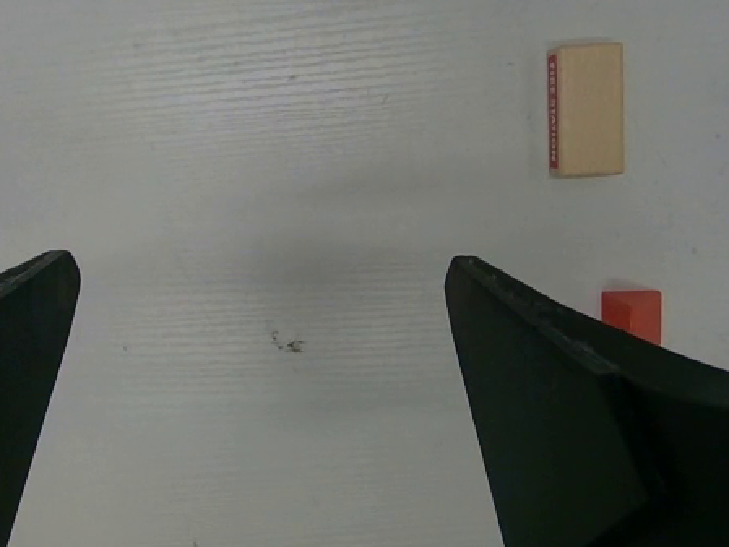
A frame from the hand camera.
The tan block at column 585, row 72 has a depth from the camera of 28.1 centimeters.
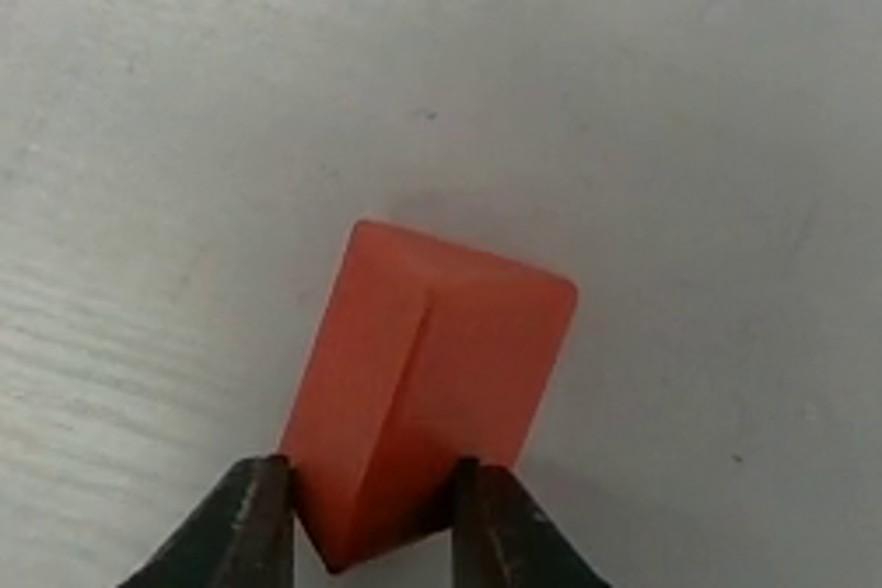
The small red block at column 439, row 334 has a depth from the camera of 13.6 centimeters.
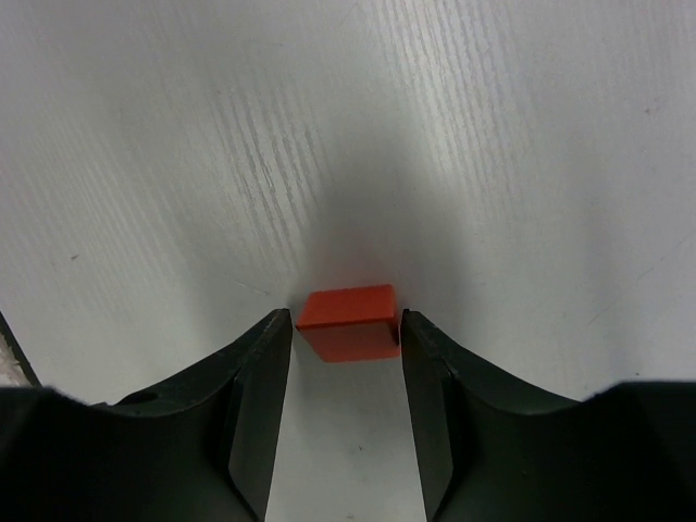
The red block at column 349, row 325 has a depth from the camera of 13.2 centimeters.
